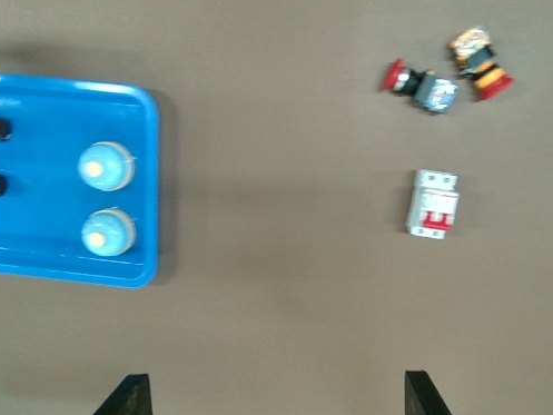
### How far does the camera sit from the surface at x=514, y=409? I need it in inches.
22.3

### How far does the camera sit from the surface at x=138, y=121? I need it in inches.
22.4

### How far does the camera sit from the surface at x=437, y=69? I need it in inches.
19.8

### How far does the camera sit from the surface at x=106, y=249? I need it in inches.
22.5

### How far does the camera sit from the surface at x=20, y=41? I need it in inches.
22.7

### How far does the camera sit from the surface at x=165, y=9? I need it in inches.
21.3

